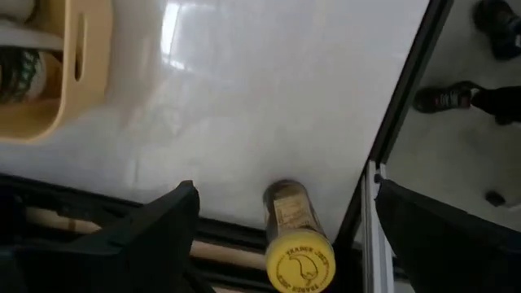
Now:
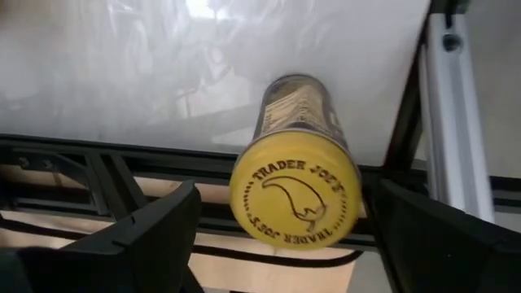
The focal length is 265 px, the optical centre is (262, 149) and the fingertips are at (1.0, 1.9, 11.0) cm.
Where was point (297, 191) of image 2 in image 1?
[305, 263]
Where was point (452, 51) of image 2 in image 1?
[377, 183]
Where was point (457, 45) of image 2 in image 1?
[381, 180]
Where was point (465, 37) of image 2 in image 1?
[384, 177]
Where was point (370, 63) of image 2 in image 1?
[336, 179]
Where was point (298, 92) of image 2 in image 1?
[296, 197]
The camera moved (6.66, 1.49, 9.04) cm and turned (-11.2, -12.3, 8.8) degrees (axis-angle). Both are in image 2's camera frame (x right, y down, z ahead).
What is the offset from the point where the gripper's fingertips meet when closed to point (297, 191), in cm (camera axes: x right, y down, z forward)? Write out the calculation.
In image 1: (305, 263)
Lens distortion: small
Without the rotation = (305, 263) rotated by (11.2, 12.3, -8.8) degrees = (375, 199)
Disparity in x = 375 - 297 = 78 px
Pixels from centre = 375 - 262 = 113 px
Depth = (focal length × move right - pixels from centre × move ahead) / disparity = (265 × 6.66 - 113 × 9.04) / 78 = (1764.9 - 1021.52) / 78 = 743.38 / 78 = 9.5 cm
Right of the camera = (x - centre x) × depth / focal length = (297 - 262) × 9.5 / 265 = 1.3 cm
Down from the camera = (y - centre y) × depth / focal length = (191 - 149) × 9.5 / 265 = 1.5 cm
Offset = (right, down, depth) - fingertips = (1.3, 1.5, 9.5) - (1.0, 1.9, 11.0) = (0.3, -0.4, -1.5) cm
Between the fingers? yes
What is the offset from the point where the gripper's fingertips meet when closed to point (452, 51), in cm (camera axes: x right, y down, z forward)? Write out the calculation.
In image 1: (377, 183)
Lens distortion: small
Without the rotation = (377, 183) rotated by (11.2, 12.3, -8.8) degrees = (453, 107)
Disparity in y = 107 - 51 = 56 px
Pixels from centre = 107 - 149 = -42 px
Depth = (focal length × move down - pixels from centre × move ahead) / disparity = (265 × 1.49 - (-42) × 9.04) / 56 = (394.85 - (-379.68)) / 56 = 774.53 / 56 = 13.8 cm
Right of the camera = (x - centre x) × depth / focal length = (452 - 262) × 13.8 / 265 = 9.9 cm
Down from the camera = (y - centre y) × depth / focal length = (51 - 149) × 13.8 / 265 = -5.1 cm
Offset = (right, down, depth) - fingertips = (9.9, -5.1, 13.8) - (1.0, 1.9, 11.0) = (8.9, -7.0, 2.8) cm
Between the fingers? no
